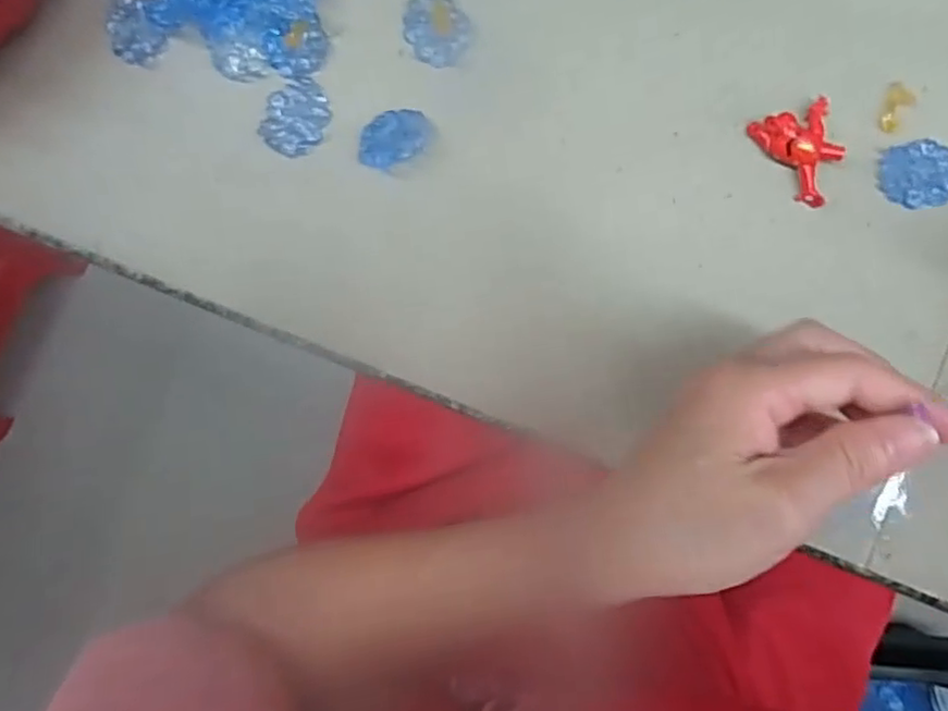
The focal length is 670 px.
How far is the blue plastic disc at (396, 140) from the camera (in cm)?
32.8
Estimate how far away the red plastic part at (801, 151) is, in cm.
31.6
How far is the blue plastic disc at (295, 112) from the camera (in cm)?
33.5
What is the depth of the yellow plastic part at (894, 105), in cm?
31.7
